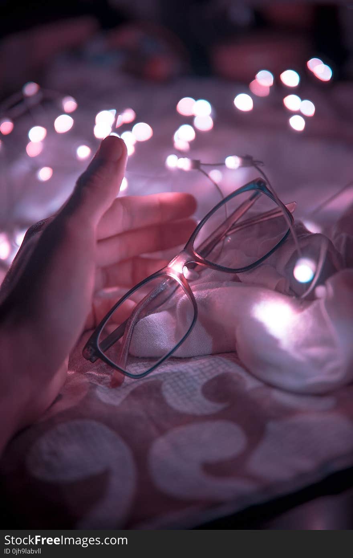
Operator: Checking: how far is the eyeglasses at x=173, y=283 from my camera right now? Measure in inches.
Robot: 14.6 in
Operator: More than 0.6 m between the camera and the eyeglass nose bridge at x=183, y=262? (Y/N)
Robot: N
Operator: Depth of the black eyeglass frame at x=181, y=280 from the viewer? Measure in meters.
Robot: 0.362 m
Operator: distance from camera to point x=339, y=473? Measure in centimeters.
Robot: 28.8 cm
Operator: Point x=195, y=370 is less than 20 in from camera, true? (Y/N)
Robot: Y
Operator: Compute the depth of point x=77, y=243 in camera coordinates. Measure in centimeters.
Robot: 32.3 cm
